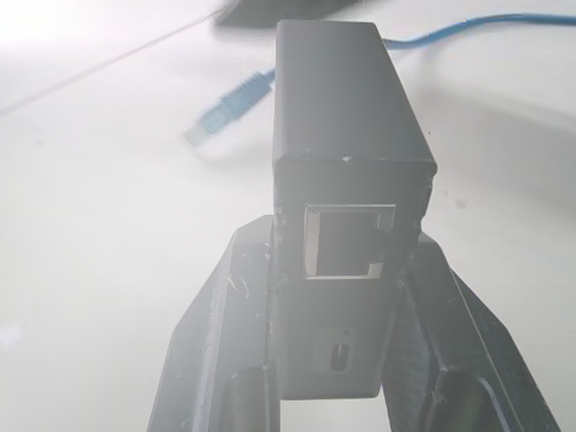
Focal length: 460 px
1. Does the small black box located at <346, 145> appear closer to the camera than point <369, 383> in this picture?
Yes.
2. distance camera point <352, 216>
2.7 inches.
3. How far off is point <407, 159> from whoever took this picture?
2.5 inches.
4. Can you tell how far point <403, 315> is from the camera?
2.9 inches.
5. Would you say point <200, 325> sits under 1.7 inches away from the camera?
No.
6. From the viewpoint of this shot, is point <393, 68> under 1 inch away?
No.
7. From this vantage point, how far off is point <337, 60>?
3.3 inches.
